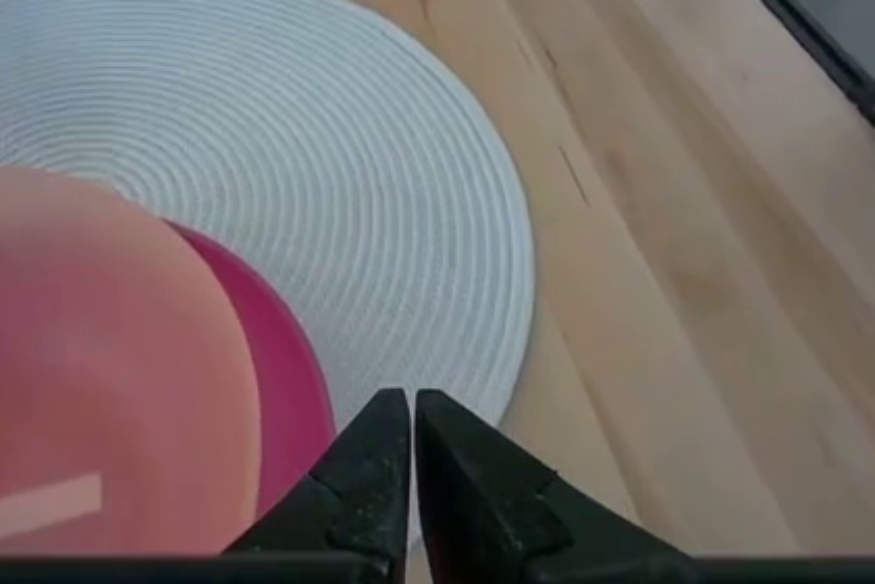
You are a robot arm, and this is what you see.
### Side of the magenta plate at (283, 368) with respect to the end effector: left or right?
left

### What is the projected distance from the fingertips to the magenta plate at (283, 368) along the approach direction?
0.110 meters

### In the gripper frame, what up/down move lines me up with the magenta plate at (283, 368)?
down by 0.044 meters

